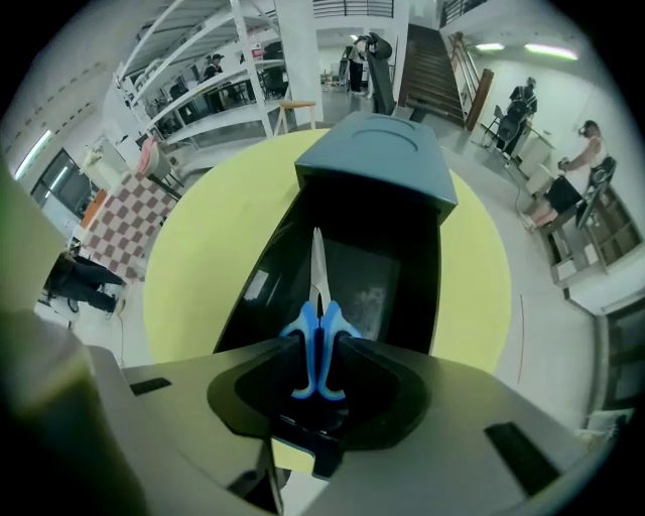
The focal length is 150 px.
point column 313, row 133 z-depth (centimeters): 30
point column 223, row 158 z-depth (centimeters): 144
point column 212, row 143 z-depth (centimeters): 178
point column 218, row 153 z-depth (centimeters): 154
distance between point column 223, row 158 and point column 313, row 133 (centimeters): 186
